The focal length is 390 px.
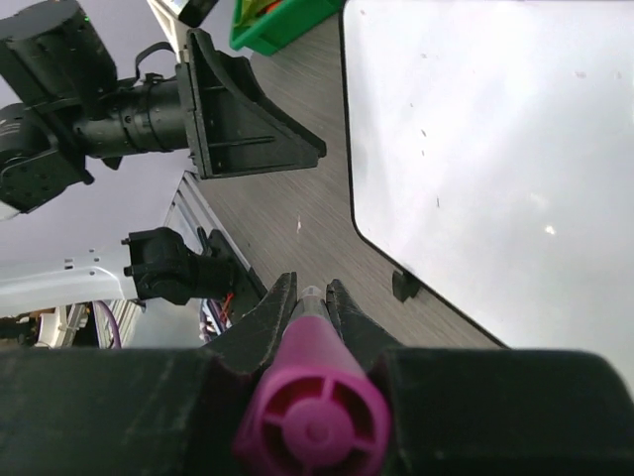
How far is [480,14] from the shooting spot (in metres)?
0.178

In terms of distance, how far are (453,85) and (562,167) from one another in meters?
0.071

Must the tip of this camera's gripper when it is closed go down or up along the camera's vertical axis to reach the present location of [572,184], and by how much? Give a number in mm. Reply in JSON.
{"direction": "up", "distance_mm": 42}

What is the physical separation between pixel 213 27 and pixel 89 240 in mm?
466

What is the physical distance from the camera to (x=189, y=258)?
1.681 ft

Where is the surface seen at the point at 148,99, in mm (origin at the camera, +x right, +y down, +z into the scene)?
(-136, -110, 307)

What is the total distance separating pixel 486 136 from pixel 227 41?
604 mm

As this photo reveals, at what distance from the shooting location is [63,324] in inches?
48.63

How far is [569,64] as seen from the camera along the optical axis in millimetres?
160

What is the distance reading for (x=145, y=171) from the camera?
29.09 inches

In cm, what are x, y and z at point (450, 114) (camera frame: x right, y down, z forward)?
(7.5, -7.0, 22.0)

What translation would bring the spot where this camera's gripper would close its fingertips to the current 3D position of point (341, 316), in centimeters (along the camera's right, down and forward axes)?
(0.9, 0.3, -4.9)

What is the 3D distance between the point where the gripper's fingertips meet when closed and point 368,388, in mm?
106

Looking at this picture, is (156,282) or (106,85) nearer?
(106,85)

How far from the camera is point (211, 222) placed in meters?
0.663

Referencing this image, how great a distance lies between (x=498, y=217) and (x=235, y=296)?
1.347 feet

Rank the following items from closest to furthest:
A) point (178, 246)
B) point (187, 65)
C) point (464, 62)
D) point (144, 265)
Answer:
point (464, 62) < point (187, 65) < point (144, 265) < point (178, 246)

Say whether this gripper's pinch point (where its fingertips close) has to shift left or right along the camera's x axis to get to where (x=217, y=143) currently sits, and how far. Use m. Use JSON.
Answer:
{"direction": "left", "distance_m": 0.070}

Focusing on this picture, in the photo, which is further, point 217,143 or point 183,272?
point 183,272

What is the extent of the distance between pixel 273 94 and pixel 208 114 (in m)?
0.337

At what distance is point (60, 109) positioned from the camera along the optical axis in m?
0.306

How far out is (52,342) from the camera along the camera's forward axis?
122.9cm

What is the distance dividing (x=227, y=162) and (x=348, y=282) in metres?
0.189

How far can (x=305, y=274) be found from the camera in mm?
464

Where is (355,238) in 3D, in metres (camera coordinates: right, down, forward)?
(0.039, 0.001, 0.414)

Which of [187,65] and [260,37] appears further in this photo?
[260,37]

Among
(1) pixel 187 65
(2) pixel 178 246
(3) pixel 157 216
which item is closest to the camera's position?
(1) pixel 187 65
